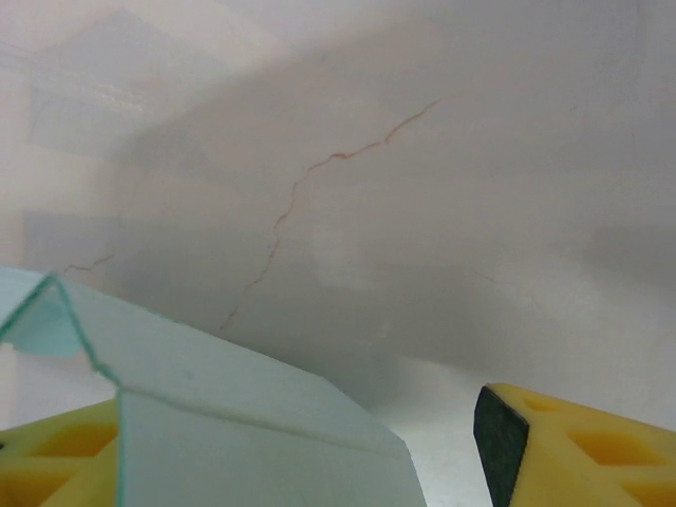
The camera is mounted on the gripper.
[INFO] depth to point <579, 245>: 12.6 centimeters
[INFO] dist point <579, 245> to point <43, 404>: 39.4 centimeters
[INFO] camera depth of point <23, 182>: 36.5 centimeters
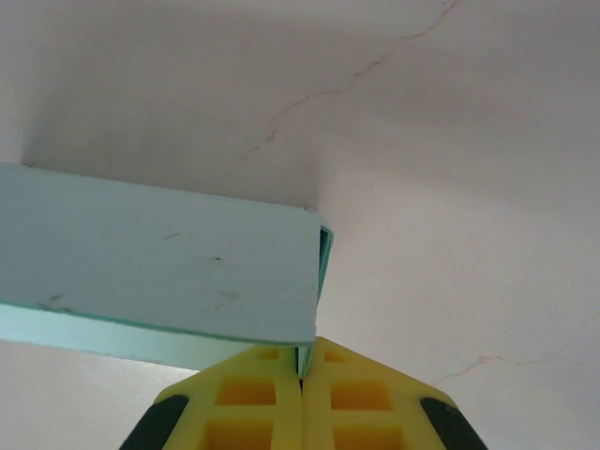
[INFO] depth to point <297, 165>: 18.7 centimeters
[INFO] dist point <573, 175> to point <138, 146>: 22.2 centimeters
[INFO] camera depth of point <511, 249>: 19.0 centimeters
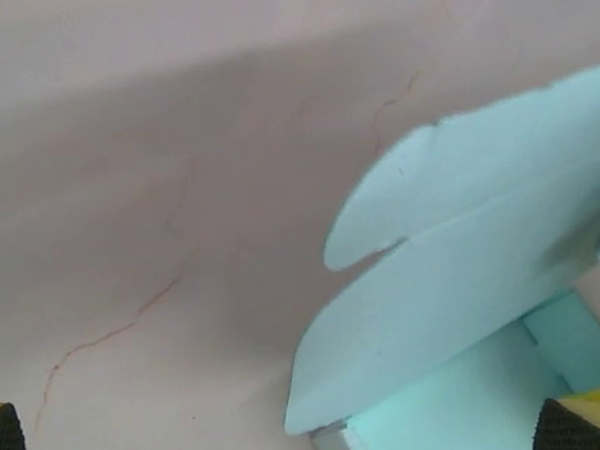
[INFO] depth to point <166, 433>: 24.0 centimeters
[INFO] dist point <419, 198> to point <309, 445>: 15.6 centimeters
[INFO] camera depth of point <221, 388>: 25.7 centimeters
